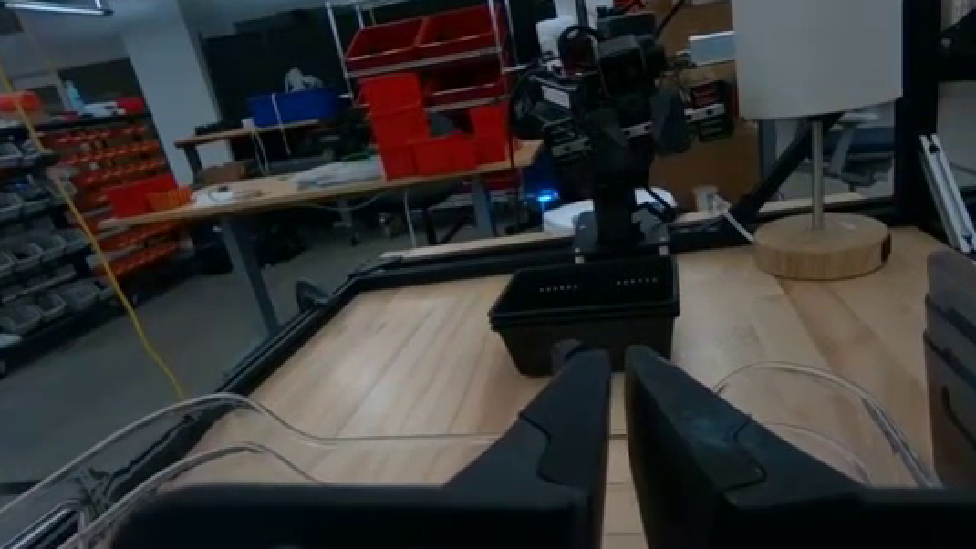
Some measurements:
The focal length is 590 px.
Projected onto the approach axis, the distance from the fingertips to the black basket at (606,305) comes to 340 mm.
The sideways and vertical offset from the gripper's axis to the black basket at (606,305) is 16 mm right and 128 mm down.
